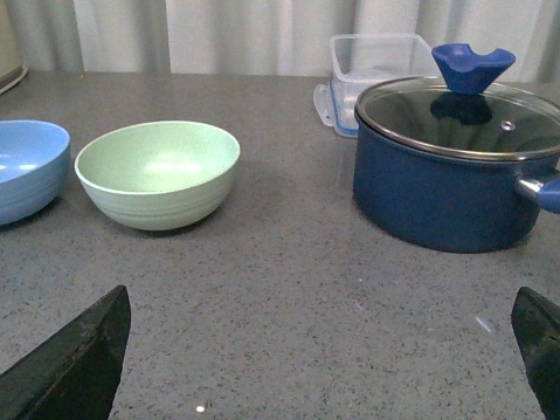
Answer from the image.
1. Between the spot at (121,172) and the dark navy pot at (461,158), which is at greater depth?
The spot at (121,172) sits farther back.
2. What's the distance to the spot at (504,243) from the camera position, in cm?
Looks like 37 centimeters.
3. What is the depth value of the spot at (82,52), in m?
Close to 0.77 meters.
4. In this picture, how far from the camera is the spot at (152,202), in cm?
Roughly 35 centimeters from the viewpoint.
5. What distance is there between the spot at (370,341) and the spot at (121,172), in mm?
About 267 millimeters, straight-line.
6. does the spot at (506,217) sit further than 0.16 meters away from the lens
yes
